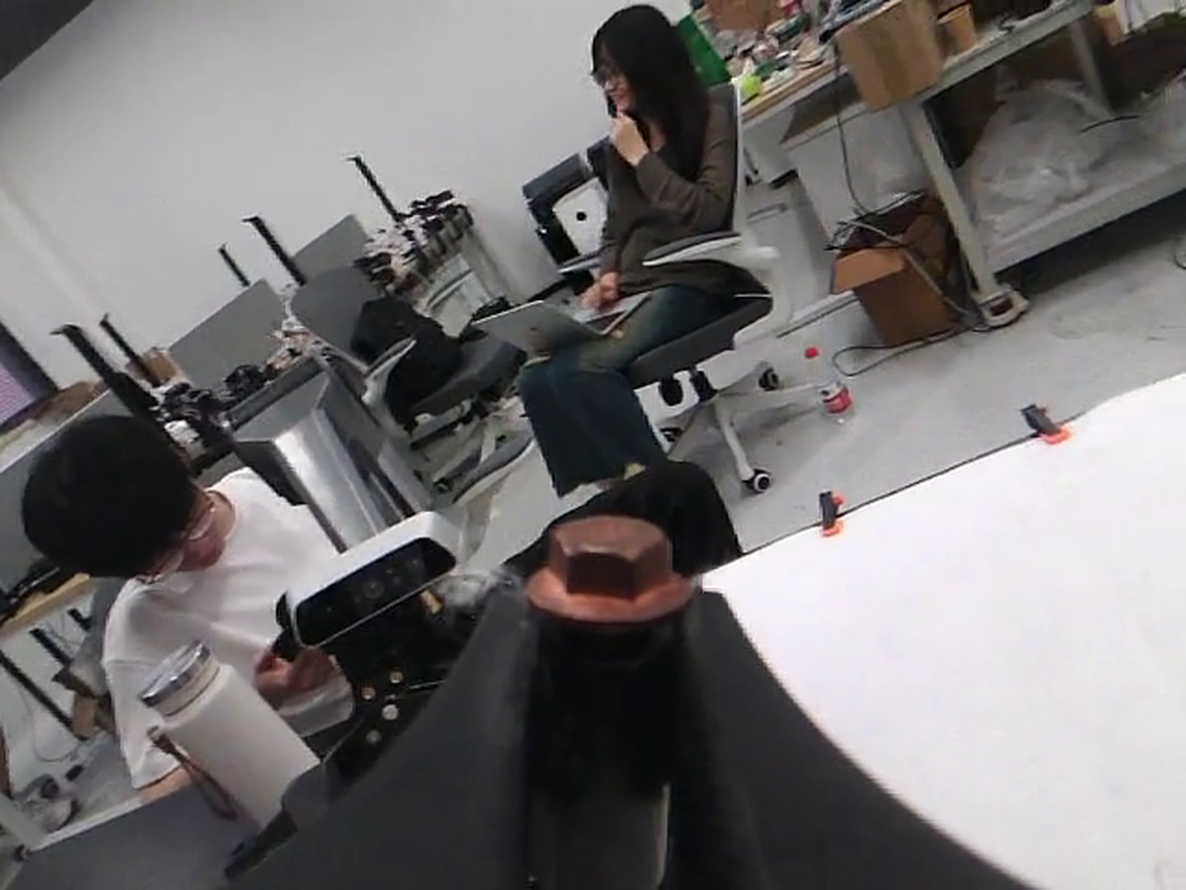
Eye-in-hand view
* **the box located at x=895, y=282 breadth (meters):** 0.3
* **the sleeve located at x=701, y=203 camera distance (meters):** 2.4
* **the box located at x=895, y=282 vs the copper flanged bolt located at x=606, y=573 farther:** box
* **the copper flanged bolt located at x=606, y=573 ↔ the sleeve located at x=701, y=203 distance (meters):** 2.4
